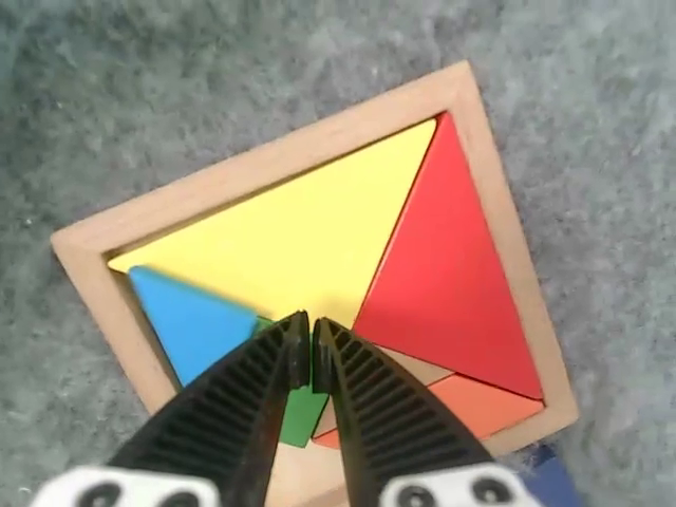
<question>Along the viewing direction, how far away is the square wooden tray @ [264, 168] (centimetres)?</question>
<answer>Estimated at 12.8 cm.</answer>
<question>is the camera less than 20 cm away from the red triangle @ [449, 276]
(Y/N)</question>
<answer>Y</answer>
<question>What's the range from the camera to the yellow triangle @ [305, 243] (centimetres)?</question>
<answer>Roughly 13.4 cm.</answer>
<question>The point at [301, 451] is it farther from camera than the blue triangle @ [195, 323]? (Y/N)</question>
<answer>Y</answer>
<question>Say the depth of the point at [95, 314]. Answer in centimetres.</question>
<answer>Looks like 12.9 cm.</answer>
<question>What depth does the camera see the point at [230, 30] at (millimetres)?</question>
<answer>That's 129 mm.</answer>
